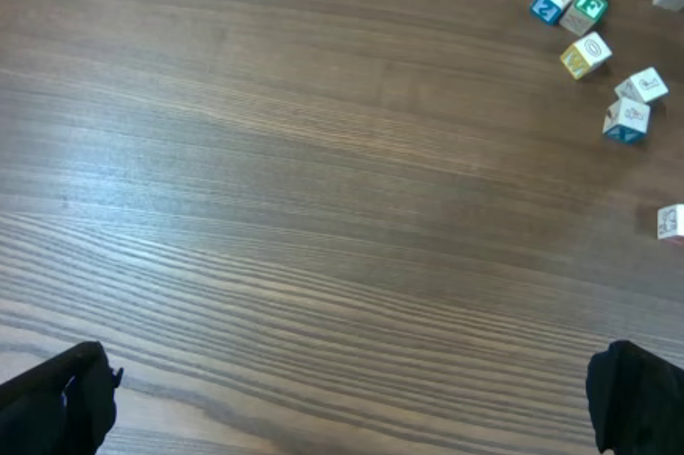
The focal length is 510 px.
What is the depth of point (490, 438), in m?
0.427
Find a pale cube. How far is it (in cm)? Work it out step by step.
Location: (681, 220)
Endpoints: (683, 204), (683, 243)
Apparent size = 243 - 204 = 39 px
Actual size: about 3.6 cm
Distance = focal length * actual size / apparent size = 510 * 3.6 / 39 = 47.1 cm
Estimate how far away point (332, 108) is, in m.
0.495
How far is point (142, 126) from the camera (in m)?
0.472
